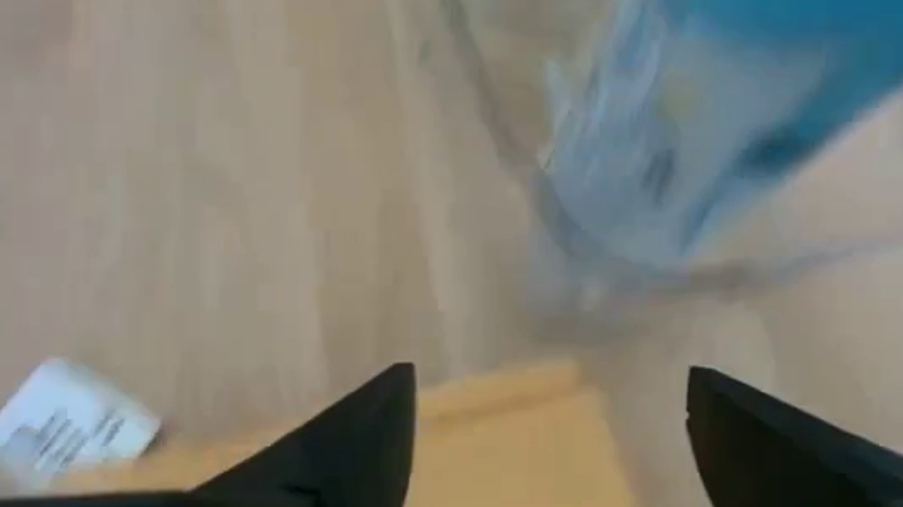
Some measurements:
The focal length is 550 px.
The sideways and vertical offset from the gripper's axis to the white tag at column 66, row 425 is 16.7cm to the left and 5.6cm down.
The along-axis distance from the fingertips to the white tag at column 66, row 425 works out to 6.7cm.
